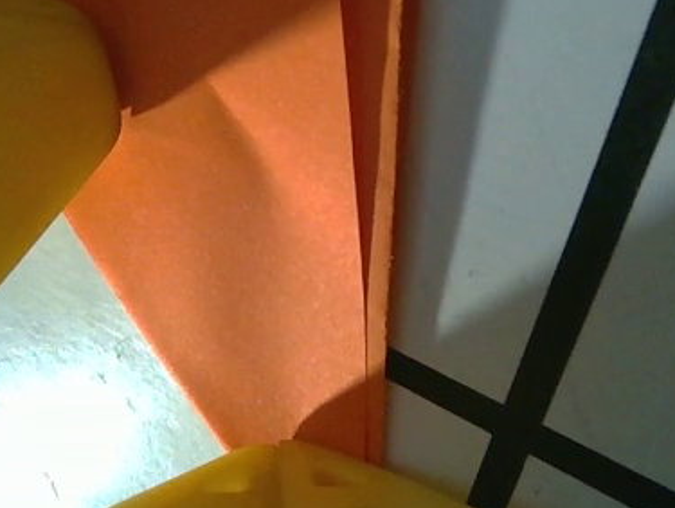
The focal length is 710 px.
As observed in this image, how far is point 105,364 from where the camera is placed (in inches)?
4.30

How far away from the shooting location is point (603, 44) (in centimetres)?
5.9

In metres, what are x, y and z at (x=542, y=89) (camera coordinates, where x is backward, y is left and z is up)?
(-0.063, -0.018, 0.014)

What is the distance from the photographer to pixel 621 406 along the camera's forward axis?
0.069m

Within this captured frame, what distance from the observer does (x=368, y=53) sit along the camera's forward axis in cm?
6.8

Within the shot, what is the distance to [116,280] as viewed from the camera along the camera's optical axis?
0.100m

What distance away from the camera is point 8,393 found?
128 millimetres

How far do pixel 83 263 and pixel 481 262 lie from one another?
62 millimetres

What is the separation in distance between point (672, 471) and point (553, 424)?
0.011 metres

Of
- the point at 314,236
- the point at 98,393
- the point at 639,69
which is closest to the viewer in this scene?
the point at 639,69

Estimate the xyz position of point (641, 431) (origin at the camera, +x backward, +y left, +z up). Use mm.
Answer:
(-69, -28, -16)

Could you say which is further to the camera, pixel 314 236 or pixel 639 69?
pixel 314 236

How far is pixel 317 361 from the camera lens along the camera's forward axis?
8.5cm

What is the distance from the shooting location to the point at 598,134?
0.062 m

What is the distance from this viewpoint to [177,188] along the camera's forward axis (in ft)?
0.285

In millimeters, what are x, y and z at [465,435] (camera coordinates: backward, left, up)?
(-79, -13, -19)

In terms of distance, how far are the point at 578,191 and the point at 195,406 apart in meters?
0.060

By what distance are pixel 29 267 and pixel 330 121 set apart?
0.213ft

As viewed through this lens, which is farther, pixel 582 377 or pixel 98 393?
pixel 98 393

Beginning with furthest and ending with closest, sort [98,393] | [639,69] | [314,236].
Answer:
[98,393] > [314,236] > [639,69]

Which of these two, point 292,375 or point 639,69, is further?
point 292,375

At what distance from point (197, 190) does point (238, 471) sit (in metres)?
0.033
